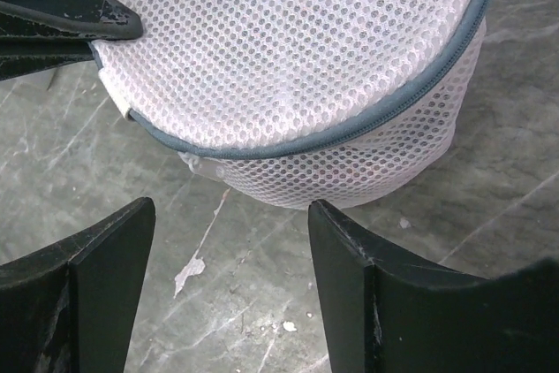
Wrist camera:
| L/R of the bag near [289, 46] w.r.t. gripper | right |
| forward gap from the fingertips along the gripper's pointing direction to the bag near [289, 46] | 42 mm |
